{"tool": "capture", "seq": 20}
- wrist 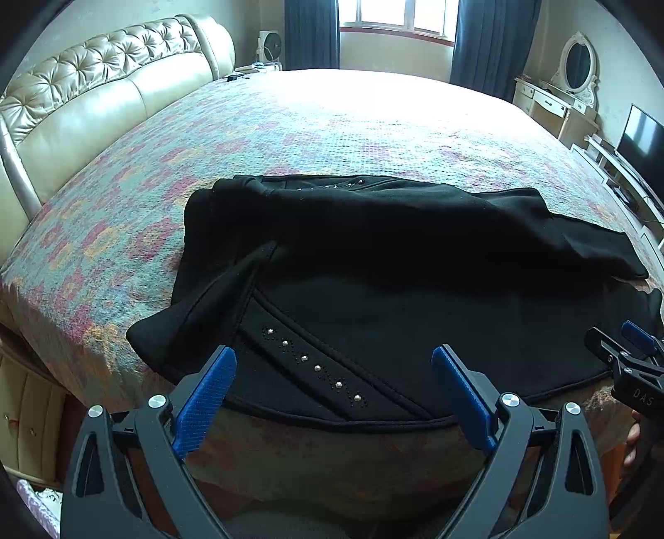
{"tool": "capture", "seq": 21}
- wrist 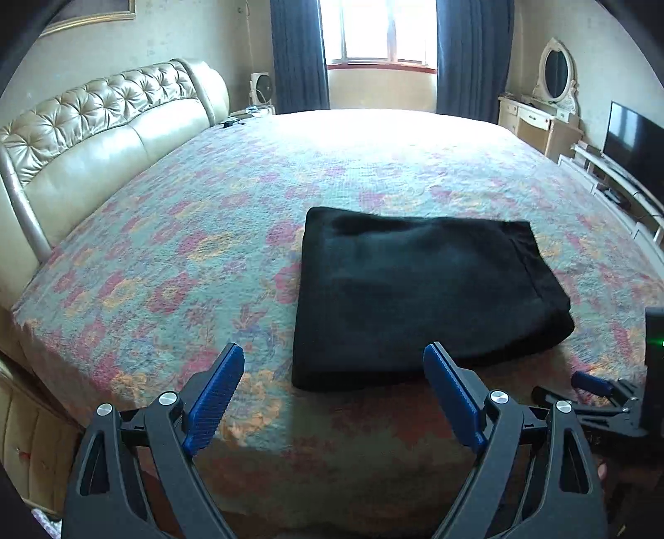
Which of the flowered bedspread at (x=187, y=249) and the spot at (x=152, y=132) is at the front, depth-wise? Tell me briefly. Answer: The flowered bedspread at (x=187, y=249) is nearer.
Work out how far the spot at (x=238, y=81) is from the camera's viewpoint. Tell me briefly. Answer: Close to 1832 millimetres.
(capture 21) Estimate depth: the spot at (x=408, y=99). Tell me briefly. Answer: Roughly 2322 millimetres.
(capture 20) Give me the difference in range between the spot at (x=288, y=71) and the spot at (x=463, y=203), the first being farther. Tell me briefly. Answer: Around 899 millimetres, I think.
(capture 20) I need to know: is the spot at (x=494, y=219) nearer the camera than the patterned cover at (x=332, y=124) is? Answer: yes
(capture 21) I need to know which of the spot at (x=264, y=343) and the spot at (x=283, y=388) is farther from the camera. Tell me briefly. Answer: It's the spot at (x=264, y=343).
